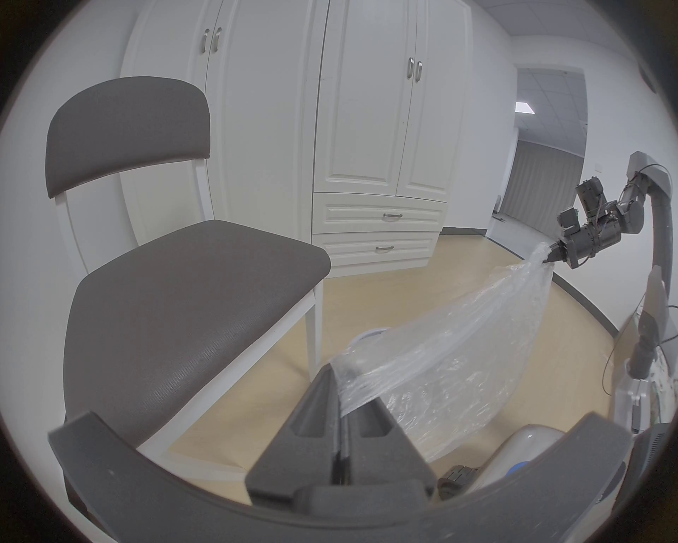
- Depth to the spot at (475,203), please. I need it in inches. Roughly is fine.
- ~69 in.
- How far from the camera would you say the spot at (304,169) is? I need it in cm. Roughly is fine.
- ~64 cm.
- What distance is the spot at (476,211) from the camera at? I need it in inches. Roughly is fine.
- ~72 in.
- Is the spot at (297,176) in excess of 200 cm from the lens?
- No.
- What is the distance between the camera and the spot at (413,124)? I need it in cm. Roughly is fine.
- ~64 cm.
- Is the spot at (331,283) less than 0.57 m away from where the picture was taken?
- No.
